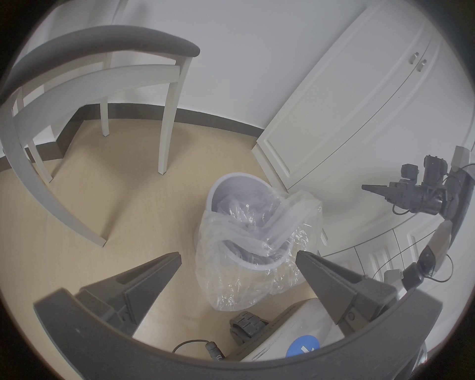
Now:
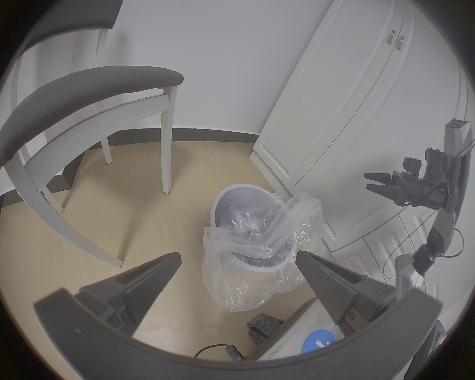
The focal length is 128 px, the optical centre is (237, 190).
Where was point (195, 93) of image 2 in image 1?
[206, 76]
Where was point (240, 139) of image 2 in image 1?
[245, 130]
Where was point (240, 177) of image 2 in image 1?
[239, 169]
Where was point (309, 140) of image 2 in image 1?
[316, 141]
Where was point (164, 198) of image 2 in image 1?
[158, 179]
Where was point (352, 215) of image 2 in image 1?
[347, 223]
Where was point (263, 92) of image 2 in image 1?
[275, 87]
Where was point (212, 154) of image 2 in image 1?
[214, 141]
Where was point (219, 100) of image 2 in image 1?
[230, 86]
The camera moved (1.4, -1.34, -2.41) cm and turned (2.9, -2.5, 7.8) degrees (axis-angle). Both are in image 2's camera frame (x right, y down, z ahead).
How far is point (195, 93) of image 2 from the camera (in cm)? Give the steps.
Match in image 1: (206, 76)
Lens distortion: too large to triangulate
Estimated depth ≈ 58.4 cm
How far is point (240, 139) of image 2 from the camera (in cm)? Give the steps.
Match in image 1: (245, 130)
Lens distortion: small
With the camera's turn undone = (245, 130) rotated by (-2.9, 2.5, -7.8) degrees = (243, 137)
Shift in x = 243 - 240 = 3 px, too small to triangulate
Estimated depth ≈ 102.0 cm
